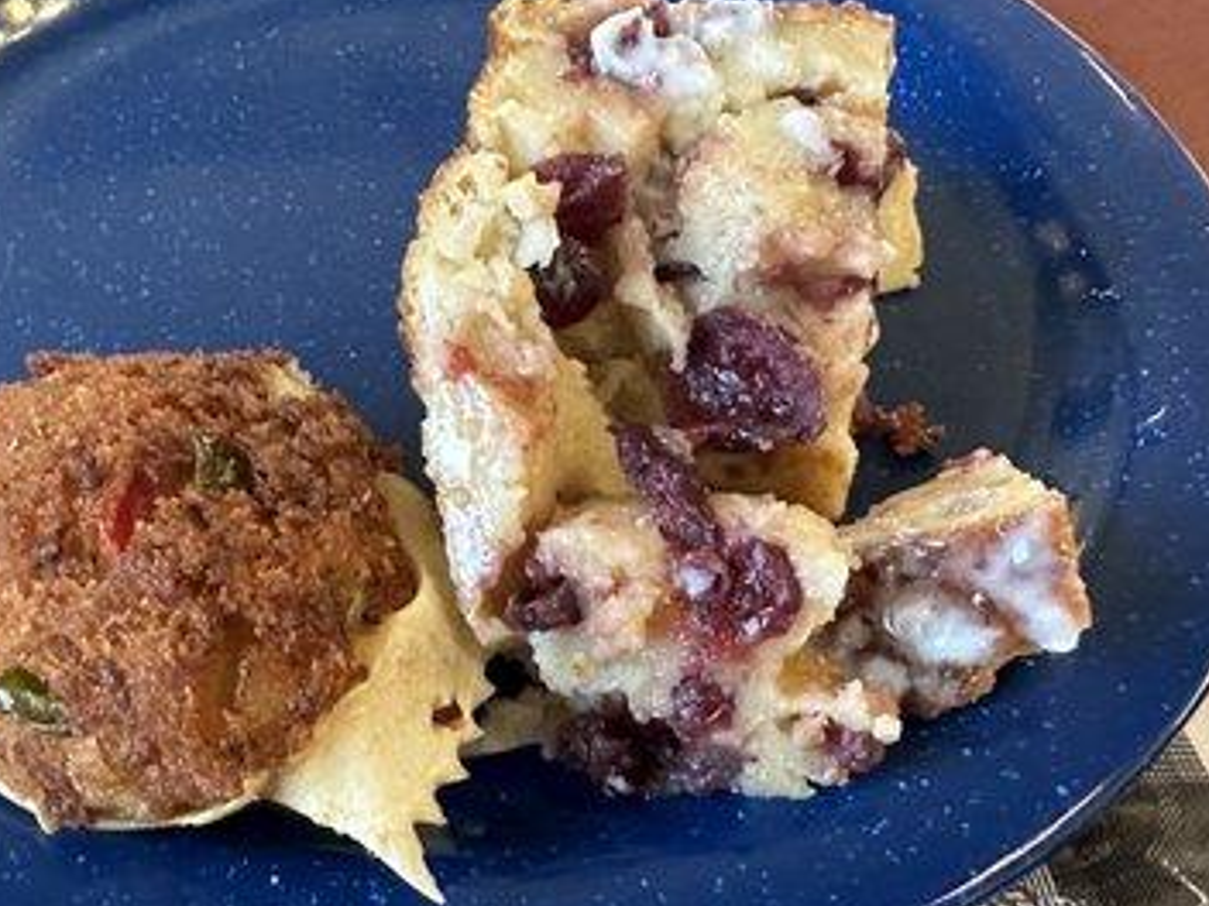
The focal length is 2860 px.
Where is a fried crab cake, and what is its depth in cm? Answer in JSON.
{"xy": [139, 581], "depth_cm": 39.1}
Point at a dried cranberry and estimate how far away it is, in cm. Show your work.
Location: (747, 386)
Opposite edges: (688, 358), (822, 423)
Span in pixels = √((822 − 688)² + (423 − 358)²) = 149 px
Actual span ≈ 2.2 cm
Distance from the camera = focal length × actual span ÷ span in pixels = 2860 × 2.2 ÷ 149 = 42.2 cm
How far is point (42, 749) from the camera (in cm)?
38.8
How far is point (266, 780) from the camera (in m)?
0.39
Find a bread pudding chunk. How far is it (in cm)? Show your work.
Location: (959, 585)
Opposite edges: (846, 674), (1063, 495)
Span in pixels = √((1063 − 846)² + (674 − 495)²) = 281 px
Actual span ≈ 4.0 cm
Distance from the camera = focal length × actual span ÷ span in pixels = 2860 × 4.0 ÷ 281 = 40.7 cm
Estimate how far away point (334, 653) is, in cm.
39.5
